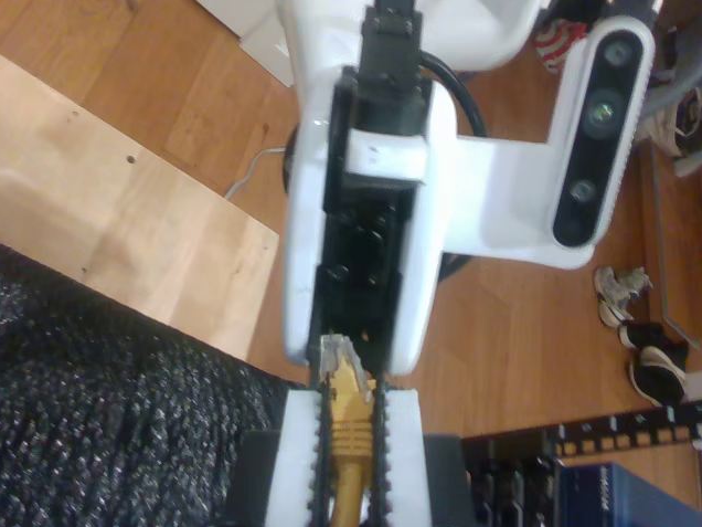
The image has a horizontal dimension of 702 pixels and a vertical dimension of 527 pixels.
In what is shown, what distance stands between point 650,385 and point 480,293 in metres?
1.04

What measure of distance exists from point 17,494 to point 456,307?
75.18 inches

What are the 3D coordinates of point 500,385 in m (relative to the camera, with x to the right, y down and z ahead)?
(0.510, 0.415, 2.298)

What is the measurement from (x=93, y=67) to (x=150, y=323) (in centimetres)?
135.1

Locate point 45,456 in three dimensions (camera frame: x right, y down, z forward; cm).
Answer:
(-19.6, 12.4, 43.9)

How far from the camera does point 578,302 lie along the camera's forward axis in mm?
2827

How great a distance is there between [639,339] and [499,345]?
3.099 ft

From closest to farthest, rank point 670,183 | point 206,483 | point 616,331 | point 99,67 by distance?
point 206,483 → point 99,67 → point 616,331 → point 670,183

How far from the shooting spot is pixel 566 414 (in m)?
2.52

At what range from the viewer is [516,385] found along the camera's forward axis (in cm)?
235.9

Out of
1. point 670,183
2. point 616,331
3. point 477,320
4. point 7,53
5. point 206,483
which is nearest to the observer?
point 206,483

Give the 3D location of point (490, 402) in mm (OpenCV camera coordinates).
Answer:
(462, 461, 2230)

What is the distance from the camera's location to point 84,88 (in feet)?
5.36

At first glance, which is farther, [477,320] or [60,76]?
[477,320]

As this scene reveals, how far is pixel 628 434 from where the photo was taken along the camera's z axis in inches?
20.36

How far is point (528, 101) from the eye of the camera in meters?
3.03

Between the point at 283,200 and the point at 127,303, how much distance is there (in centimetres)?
136.2

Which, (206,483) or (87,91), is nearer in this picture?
(206,483)

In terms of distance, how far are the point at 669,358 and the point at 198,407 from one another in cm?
283.8

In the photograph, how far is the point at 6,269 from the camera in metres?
0.45

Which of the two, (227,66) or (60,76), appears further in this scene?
(227,66)

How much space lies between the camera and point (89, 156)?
2.095 feet

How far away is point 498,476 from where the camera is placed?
0.55 meters
